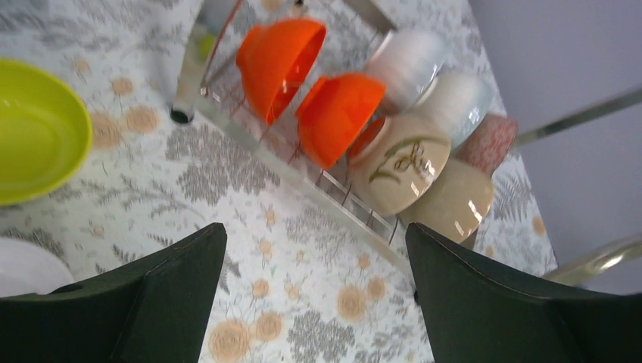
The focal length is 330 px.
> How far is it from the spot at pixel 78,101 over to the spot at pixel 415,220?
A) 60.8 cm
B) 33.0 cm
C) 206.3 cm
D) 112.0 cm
B
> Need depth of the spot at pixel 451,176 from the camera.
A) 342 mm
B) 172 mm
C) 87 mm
A
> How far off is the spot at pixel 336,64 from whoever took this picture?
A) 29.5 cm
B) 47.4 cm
B
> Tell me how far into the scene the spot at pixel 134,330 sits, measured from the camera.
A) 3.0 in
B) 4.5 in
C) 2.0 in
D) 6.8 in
A
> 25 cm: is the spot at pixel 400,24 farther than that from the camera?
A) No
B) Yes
B
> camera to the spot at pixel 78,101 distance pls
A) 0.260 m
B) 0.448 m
A
